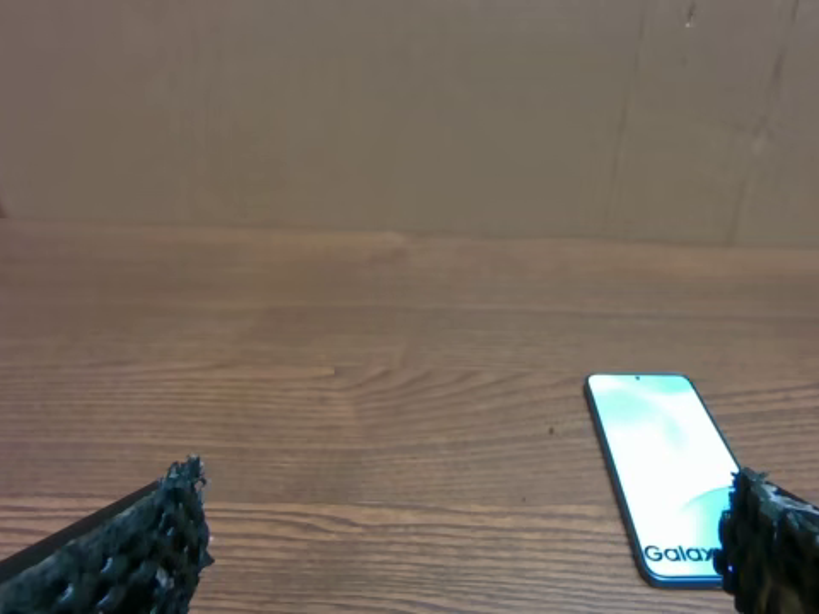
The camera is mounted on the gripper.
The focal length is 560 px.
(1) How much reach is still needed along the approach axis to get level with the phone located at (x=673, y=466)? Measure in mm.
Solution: approximately 178 millimeters
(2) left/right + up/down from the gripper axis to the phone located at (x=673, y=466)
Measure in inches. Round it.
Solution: 5 inches to the right and 6 inches down
